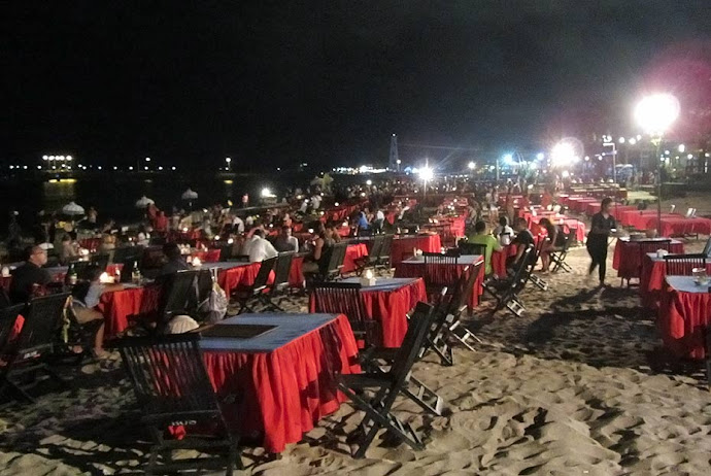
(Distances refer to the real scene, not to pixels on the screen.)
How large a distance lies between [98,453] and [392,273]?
9077mm

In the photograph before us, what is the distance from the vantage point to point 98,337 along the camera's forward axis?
7.89 meters

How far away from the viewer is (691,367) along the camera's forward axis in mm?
6543

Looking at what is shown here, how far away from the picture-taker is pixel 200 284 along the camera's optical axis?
29.7ft

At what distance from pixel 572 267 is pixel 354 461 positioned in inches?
404

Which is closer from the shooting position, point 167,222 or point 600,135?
point 167,222

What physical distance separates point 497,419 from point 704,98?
112ft

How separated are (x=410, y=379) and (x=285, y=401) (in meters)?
1.37

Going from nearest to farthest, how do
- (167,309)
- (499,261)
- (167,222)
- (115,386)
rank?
(115,386), (167,309), (499,261), (167,222)

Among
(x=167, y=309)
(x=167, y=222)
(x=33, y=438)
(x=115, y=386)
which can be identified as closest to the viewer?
(x=33, y=438)

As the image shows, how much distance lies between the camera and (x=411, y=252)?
13.6 meters

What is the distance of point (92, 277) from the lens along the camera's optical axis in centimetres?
789

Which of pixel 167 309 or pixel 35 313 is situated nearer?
pixel 35 313

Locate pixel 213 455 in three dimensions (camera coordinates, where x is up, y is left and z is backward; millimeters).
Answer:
(-1440, 936, -4680)

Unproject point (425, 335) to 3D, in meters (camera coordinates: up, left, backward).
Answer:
(-0.66, -0.47, -4.77)

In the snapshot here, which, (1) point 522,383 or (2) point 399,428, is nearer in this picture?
(2) point 399,428

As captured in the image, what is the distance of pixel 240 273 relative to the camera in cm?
1029

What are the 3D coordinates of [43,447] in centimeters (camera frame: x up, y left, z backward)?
(-150, 223, -506)

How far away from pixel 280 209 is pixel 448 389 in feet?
86.5

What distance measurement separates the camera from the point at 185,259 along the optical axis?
10.8 m

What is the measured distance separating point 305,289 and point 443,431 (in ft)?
22.7

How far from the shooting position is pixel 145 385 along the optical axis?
4.35 m

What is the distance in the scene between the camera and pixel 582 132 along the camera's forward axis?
206ft
